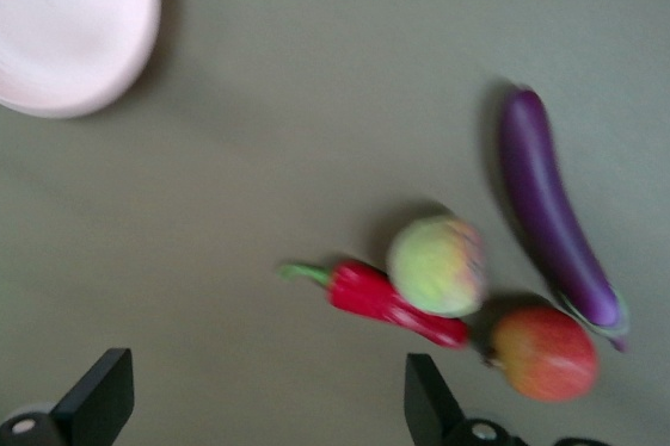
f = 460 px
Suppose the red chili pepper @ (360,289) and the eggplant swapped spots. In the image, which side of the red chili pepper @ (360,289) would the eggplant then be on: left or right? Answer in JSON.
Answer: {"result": "left"}
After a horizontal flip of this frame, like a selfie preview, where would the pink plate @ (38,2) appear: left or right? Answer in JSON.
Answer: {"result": "right"}
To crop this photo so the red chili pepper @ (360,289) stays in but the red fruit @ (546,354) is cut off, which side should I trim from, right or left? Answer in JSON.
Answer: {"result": "right"}
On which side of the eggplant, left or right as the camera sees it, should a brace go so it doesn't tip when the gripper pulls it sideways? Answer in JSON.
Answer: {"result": "left"}
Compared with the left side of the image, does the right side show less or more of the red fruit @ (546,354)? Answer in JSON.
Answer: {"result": "more"}
